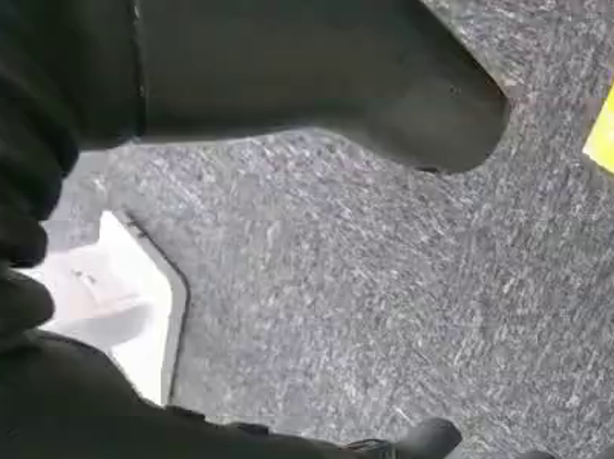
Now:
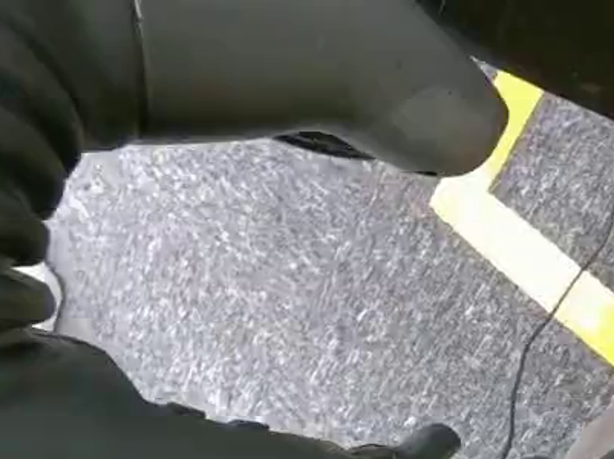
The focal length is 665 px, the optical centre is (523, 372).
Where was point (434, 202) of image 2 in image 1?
[588, 147]
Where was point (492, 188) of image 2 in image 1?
out of view
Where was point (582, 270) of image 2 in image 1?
out of view
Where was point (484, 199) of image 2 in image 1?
out of view
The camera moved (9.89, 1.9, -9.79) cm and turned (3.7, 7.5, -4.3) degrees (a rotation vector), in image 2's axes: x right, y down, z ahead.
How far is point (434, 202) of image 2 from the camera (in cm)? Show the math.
Same point in image 1: (588, 147)
Lens distortion: small
Without the rotation = (588, 147) rotated by (-3.7, -7.5, 4.3) degrees = (515, 197)
Shift in x = 515 - 434 = 81 px
Pixels from centre = 515 - 523 = -8 px
Depth = (focal length * move right - pixels from centre * move ahead) / shift = (665 * 9.89 - (-8) * (-9.79)) / 81 = (6576.85 - 78.32) / 81 = 6498.53 / 81 = 80.2 cm
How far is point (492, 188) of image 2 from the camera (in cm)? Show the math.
Same point in image 1: out of view, so can't triangulate
Depth ~ 75.5 cm
